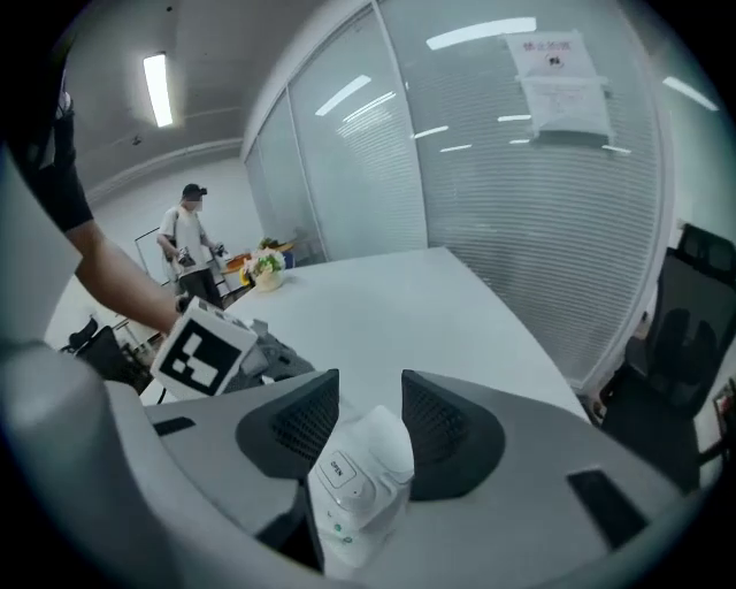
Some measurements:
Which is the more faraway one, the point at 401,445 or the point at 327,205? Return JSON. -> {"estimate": "point at 327,205"}
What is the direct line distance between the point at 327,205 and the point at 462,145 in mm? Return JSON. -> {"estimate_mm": 1172}
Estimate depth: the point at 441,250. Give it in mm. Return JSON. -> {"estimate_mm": 831}
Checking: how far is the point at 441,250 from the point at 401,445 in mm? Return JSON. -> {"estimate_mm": 836}
